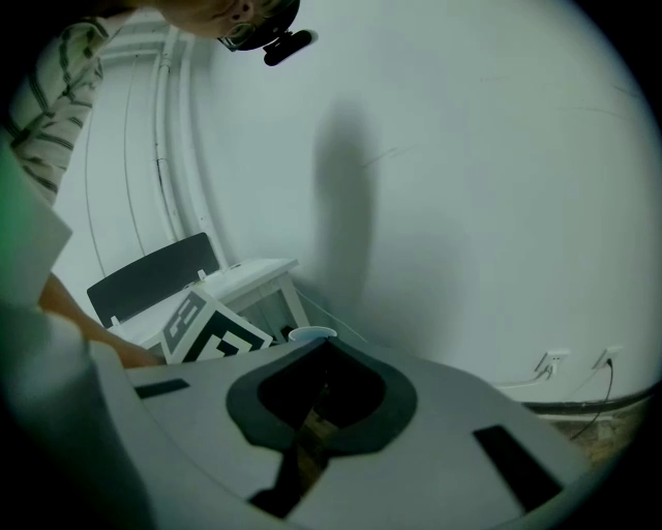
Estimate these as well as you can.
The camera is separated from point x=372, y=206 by 15.7 in.
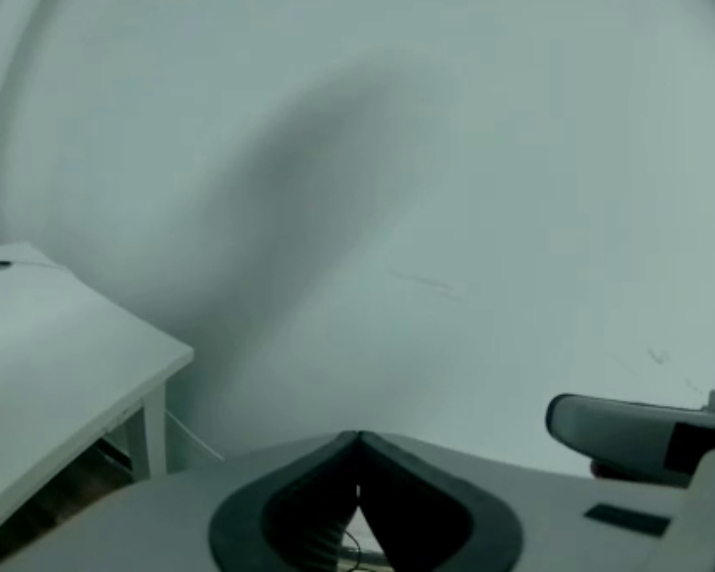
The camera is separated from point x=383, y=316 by 17.4 in.
